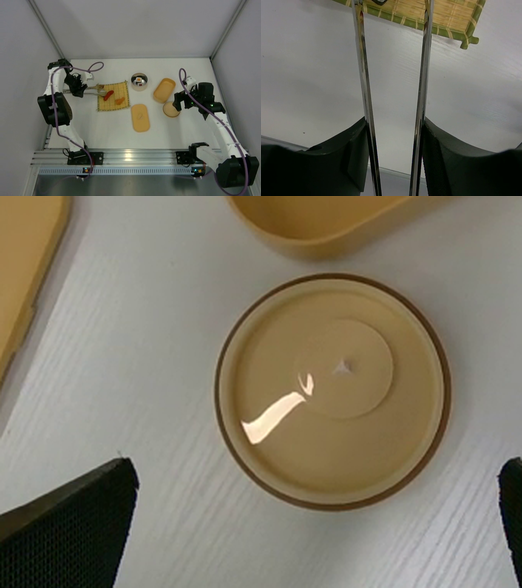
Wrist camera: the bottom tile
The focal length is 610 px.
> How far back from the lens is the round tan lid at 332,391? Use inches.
11.1 inches.
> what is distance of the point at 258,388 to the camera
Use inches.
11.4 inches.
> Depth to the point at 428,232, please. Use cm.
28.7 centimeters.
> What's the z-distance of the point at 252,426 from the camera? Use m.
0.290 meters.
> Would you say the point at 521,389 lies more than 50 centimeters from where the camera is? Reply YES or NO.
NO.
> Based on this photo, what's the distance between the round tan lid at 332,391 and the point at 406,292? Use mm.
61 millimeters.
